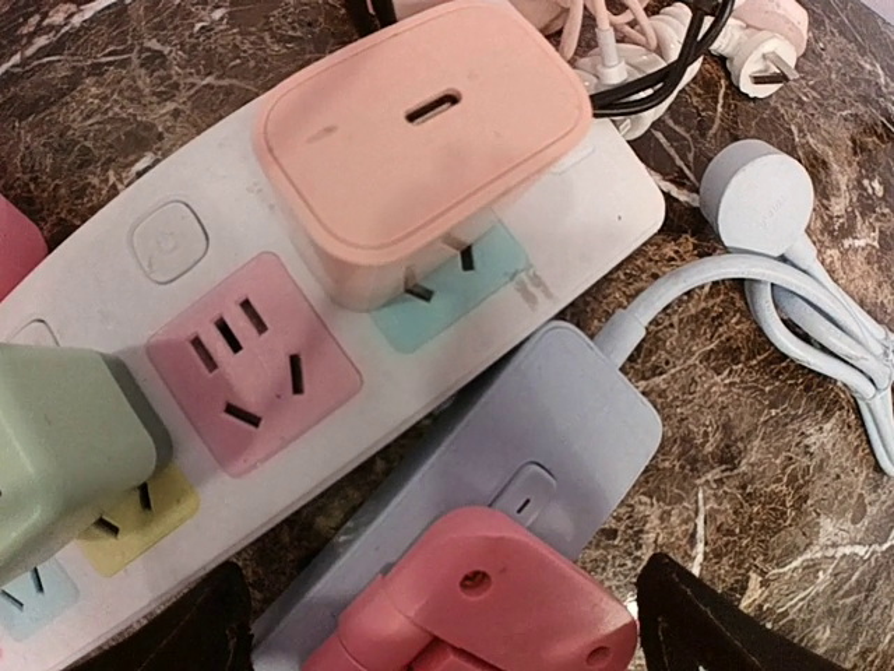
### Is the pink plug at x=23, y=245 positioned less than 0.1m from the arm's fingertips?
No

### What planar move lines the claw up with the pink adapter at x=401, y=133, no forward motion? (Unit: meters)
Left: 0.006m and up: 0.087m

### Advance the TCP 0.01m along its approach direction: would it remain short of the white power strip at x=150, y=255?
Yes

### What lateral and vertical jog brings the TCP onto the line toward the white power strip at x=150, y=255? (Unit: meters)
Left: 0.060m and up: 0.068m

